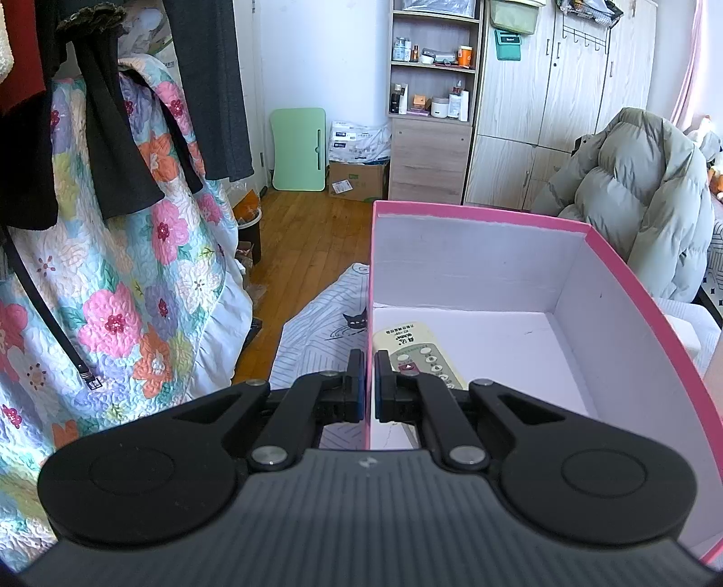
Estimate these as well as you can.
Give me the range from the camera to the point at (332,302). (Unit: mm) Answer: Around 323 mm.
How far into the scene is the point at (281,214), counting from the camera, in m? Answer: Around 2.010 m.
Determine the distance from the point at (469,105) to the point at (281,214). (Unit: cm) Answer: My estimate is 128.5 cm.
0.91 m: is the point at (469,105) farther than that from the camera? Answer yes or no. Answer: Yes.
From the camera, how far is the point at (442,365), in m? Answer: The camera is 0.245 m from the point at (442,365).
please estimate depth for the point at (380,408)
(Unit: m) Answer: Maybe 0.093 m.
